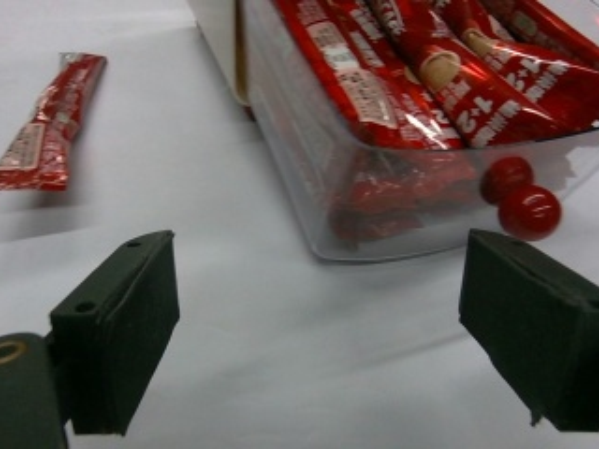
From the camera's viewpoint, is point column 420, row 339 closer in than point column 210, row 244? yes
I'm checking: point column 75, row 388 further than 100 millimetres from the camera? no
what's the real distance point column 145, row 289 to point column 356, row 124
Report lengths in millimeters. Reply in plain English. About 70 millimetres.
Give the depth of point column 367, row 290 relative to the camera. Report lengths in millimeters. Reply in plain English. The depth is 142 millimetres.
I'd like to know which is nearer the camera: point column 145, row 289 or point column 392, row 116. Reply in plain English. It's point column 145, row 289.
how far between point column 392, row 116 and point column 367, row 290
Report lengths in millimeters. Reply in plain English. roughly 59 millimetres
